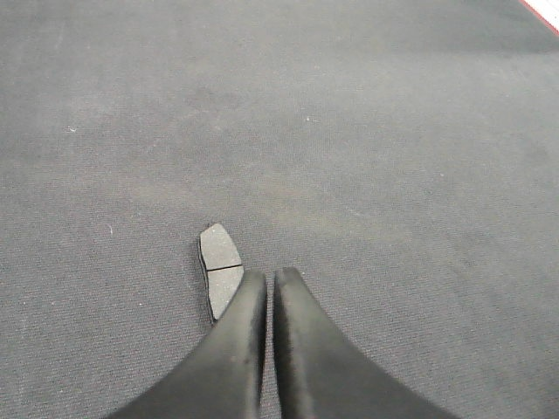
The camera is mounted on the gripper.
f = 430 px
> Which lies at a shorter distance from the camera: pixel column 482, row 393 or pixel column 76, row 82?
pixel column 482, row 393
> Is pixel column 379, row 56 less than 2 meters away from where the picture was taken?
Yes
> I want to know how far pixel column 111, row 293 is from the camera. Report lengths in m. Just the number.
0.365
